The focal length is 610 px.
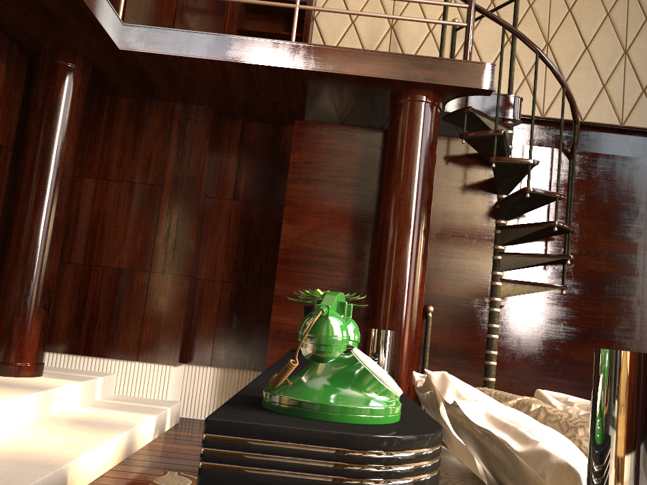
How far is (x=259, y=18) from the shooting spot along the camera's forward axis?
4.73 metres

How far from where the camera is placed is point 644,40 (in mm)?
4676

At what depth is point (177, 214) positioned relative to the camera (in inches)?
167

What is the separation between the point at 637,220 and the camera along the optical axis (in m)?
3.92

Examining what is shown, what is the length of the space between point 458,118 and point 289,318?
1662mm

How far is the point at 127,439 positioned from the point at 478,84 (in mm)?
2703

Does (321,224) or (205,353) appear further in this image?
(205,353)

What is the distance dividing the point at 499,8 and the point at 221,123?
7.08 ft

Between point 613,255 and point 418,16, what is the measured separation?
7.55ft

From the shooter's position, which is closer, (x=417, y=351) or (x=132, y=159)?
(x=417, y=351)

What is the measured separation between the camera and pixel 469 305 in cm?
385

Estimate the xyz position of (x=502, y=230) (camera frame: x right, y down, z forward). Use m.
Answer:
(1.14, -0.08, 3.87)

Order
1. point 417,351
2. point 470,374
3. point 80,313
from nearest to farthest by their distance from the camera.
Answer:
point 417,351
point 470,374
point 80,313

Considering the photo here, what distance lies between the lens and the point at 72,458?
2.35m

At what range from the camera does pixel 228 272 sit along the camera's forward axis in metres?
4.42

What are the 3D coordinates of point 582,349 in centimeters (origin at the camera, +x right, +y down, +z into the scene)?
(163, 68, 381)

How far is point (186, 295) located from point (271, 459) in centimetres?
374

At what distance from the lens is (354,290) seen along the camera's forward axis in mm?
3856

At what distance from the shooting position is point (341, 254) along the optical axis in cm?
389

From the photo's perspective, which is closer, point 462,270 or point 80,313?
point 462,270

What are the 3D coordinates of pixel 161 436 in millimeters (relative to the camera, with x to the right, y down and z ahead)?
(-961, 1149, 3605)

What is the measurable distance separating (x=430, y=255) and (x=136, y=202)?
2.06 metres

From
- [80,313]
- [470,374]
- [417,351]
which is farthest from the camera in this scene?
[80,313]
